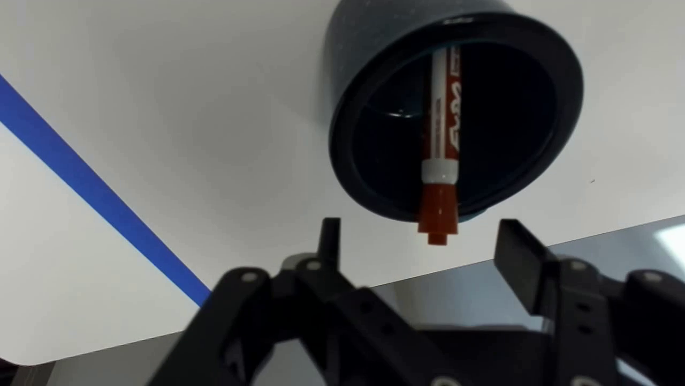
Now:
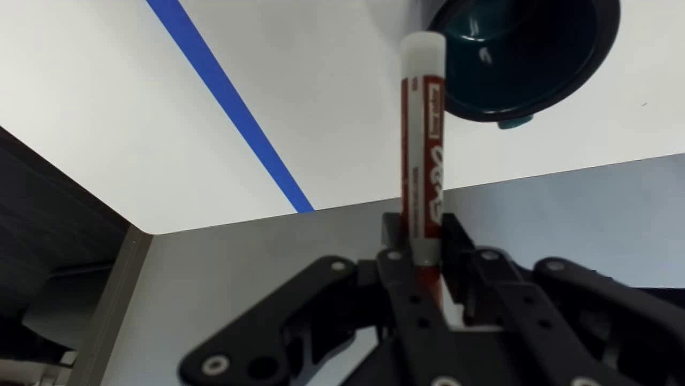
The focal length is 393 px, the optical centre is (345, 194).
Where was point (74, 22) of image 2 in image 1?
out of view
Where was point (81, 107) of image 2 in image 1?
out of view
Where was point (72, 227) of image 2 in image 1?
out of view
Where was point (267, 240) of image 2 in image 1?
hidden
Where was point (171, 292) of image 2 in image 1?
out of view
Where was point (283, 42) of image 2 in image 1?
[169, 133]
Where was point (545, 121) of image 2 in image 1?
hidden
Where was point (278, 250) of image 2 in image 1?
hidden
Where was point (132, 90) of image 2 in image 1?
out of view
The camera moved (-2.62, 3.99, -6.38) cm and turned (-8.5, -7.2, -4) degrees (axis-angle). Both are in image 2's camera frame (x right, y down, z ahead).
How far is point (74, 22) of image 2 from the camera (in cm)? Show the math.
In image 1: out of view, so can't triangulate
Depth by eye ≈ 30.7 cm
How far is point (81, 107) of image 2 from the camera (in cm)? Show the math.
In image 1: out of view, so can't triangulate
Depth by eye ≈ 37.8 cm
